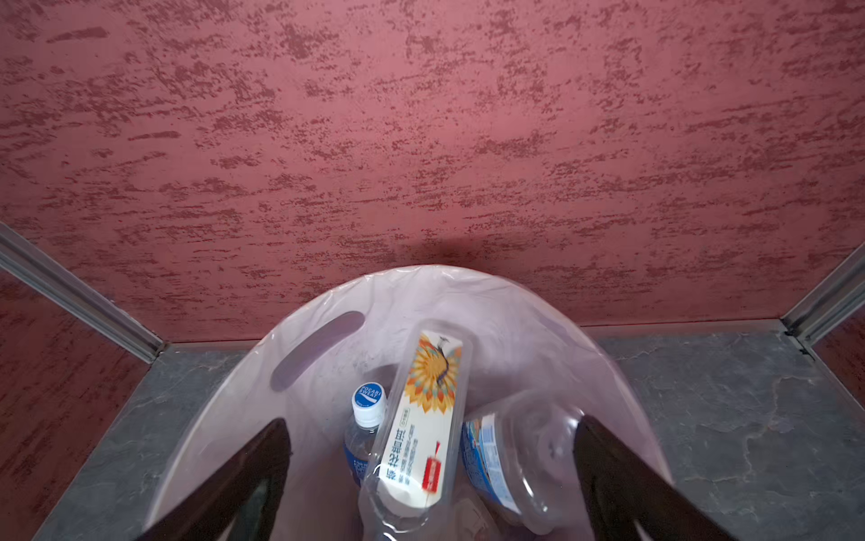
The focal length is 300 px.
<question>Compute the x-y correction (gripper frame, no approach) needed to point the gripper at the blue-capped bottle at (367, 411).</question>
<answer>left by 4.8 cm, then down by 13.6 cm</answer>
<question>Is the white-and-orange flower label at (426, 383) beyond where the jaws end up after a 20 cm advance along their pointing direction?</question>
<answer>no</answer>
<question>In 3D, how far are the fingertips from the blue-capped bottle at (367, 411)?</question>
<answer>18.6 cm</answer>
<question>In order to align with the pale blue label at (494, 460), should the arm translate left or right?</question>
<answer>right</answer>
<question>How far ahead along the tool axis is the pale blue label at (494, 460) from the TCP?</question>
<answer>6.9 cm</answer>
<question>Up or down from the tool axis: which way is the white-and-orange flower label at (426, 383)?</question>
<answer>down</answer>
